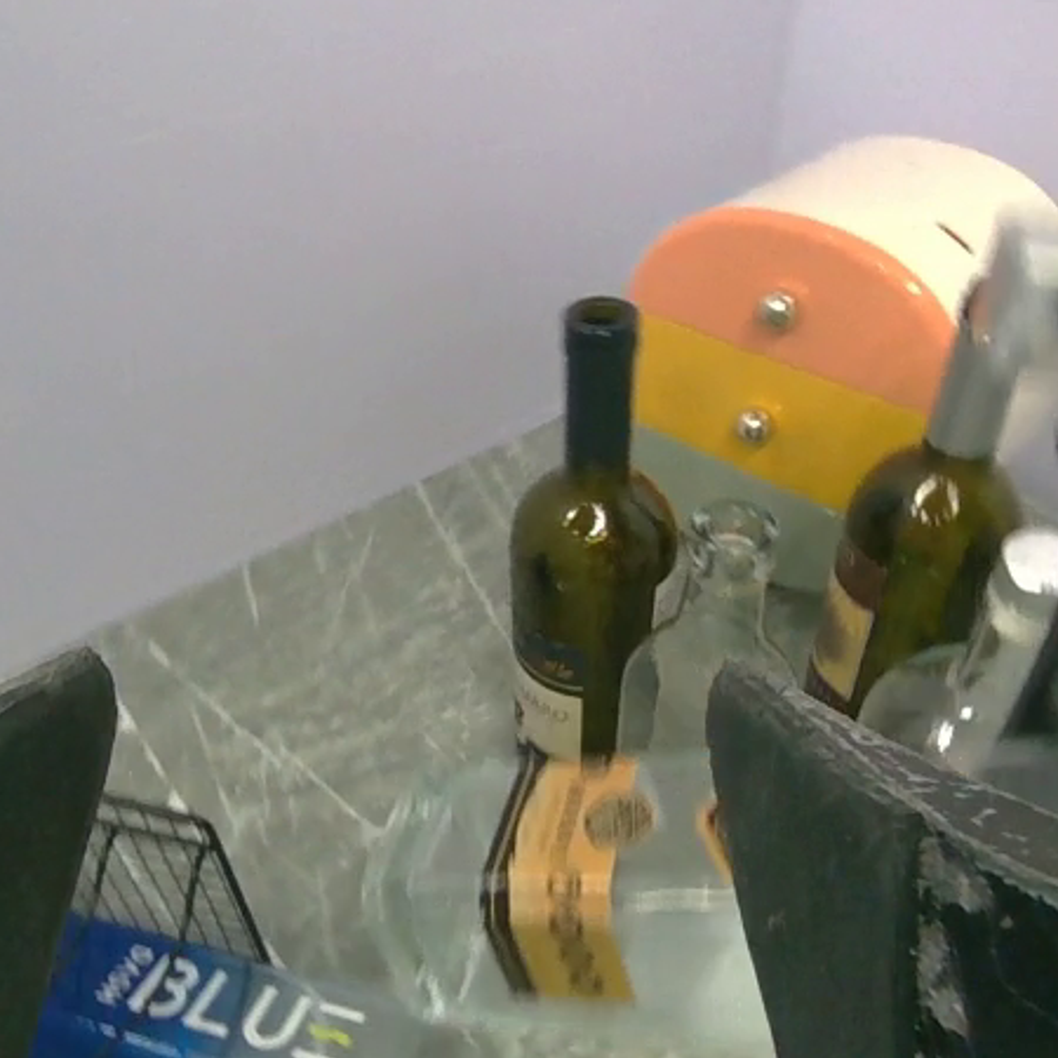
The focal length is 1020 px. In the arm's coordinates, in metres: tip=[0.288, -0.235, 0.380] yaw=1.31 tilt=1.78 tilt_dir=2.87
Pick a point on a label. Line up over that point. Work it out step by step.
Label: at (579, 814)
Going straight down, the gripper lands: below the image
Gap right in the image ≈ 0.039 m
Gap up in the image ≈ 0.068 m
Image right, in the arm's axes = (cos(yaw), sin(yaw)) = (cos(1.31), sin(1.31)) = (0.258, 0.966)
Image up, in the arm's axes = (-sin(yaw), cos(yaw)) = (-0.966, 0.258)
Move = gap right * image right + gap up * image up = 0.039 * (0.258, 0.966) + 0.068 * (-0.966, 0.258) = (-0.056, 0.055) m
Goal = tip + move = (0.288, -0.235) + (-0.056, 0.055) = (0.232, -0.180) m
Length of the move = sqrt((-0.056)^2 + 0.055^2) = 0.078 m
Already lined up (within 0.02 m)? 0.078 >= 0.02, so no
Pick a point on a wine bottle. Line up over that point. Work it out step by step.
Wine bottle: at (593, 539)
Going straight down, the gripper lands: below the image
Gap right in the image ≈ 0.062 m
Gap up in the image ≈ 0.231 m
Image right, in the arm's axes = (cos(yaw), sin(yaw)) = (cos(1.31), sin(1.31)) = (0.258, 0.966)
Image up, in the arm's axes = (-sin(yaw), cos(yaw)) = (-0.966, 0.258)
Move = gap right * image right + gap up * image up = 0.062 * (0.258, 0.966) + 0.231 * (-0.966, 0.258) = (-0.207, 0.119) m
Goal = tip + move = (0.288, -0.235) + (-0.207, 0.119) = (0.081, -0.116) m
Length of the move = sqrt((-0.207)^2 + 0.119^2) = 0.239 m
Already lined up (within 0.02 m)? 0.239 >= 0.02, so no
